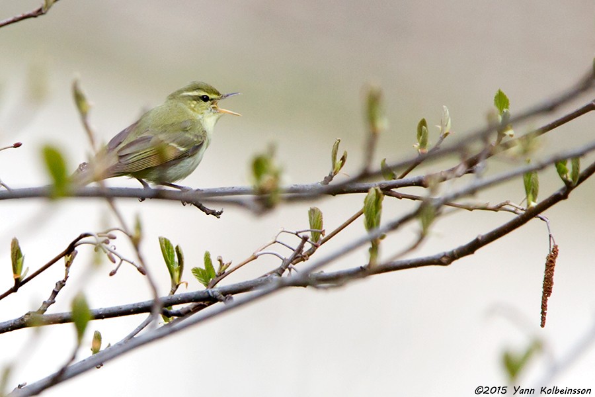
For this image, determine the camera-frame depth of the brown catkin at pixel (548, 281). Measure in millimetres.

559 millimetres

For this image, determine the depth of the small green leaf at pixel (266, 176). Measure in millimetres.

460 millimetres

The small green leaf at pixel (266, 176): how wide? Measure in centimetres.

1.2 centimetres

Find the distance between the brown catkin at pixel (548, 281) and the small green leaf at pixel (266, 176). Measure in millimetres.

187 millimetres

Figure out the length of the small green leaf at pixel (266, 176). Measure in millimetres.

24 millimetres

